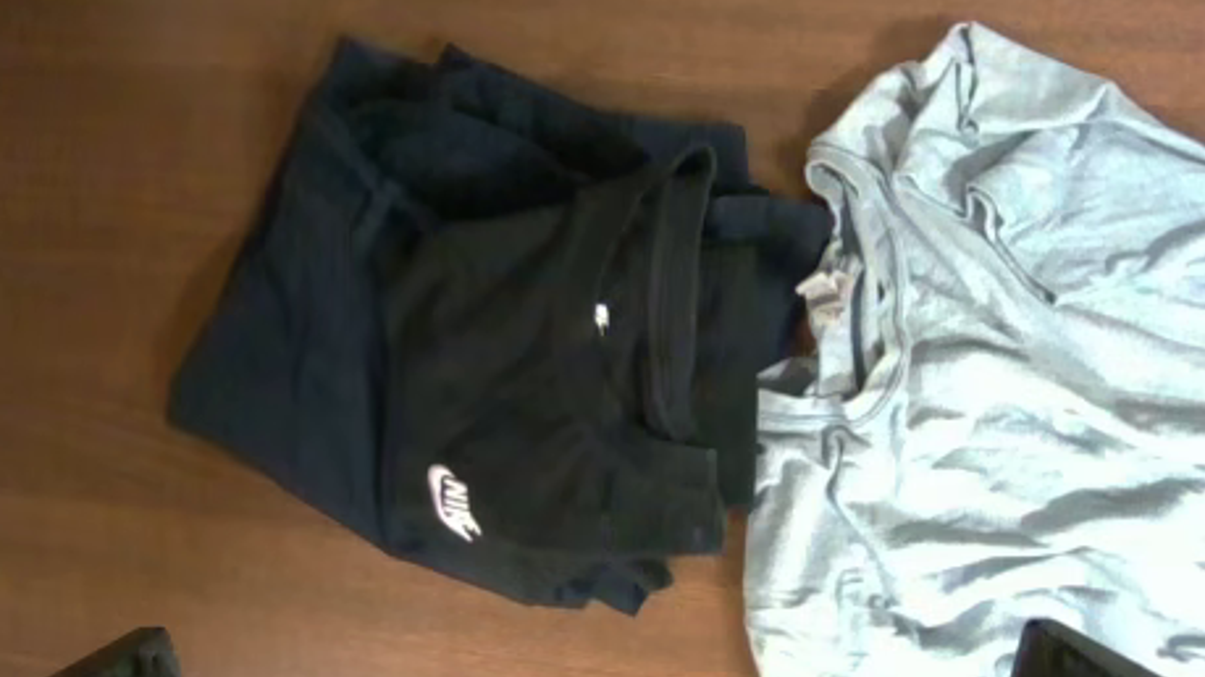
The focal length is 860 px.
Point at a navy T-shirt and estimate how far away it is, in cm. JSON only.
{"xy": [497, 368], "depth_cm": 39.8}
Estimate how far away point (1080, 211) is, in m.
0.455
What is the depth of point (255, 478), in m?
0.494
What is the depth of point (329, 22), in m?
0.525
